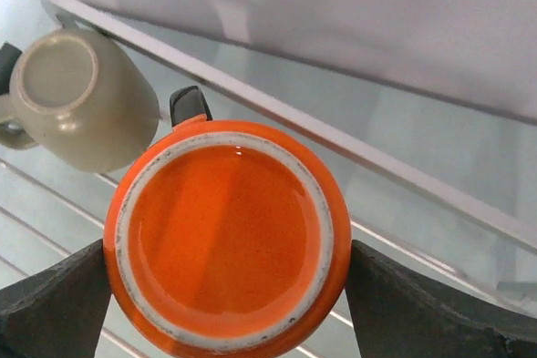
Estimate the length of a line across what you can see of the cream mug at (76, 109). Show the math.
True size ≈ 6.0 cm
Edges: (46, 147), (124, 52)
Apparent size = √((124 - 46)² + (147 - 52)²) = 123 px
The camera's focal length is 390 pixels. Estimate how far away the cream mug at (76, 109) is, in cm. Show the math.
Depth = focal length × true size / apparent size = 390 × 6.0 / 123 = 19.0 cm
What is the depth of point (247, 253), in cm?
12.5
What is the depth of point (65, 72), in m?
0.18
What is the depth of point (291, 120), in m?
0.17
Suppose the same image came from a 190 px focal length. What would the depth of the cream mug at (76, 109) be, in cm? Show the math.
Depth = focal length × true size / apparent size = 190 × 6.0 / 123 = 9.3 cm
